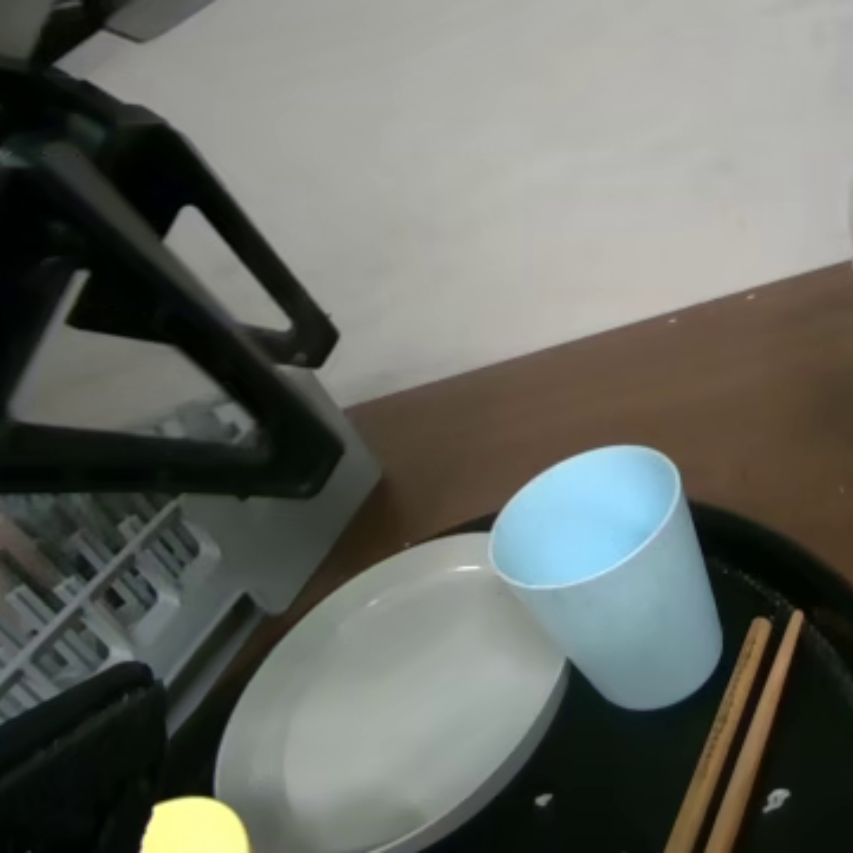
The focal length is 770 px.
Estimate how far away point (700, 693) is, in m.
0.300
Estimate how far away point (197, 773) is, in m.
0.386
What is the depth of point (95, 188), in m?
0.131
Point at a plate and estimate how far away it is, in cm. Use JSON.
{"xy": [399, 702], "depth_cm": 37.3}
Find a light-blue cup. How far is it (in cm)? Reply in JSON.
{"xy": [640, 572], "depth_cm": 25.8}
